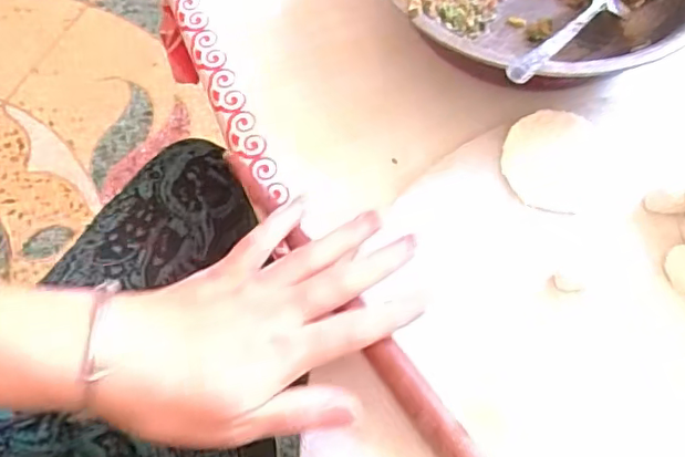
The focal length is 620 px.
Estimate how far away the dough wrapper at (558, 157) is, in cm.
40.6
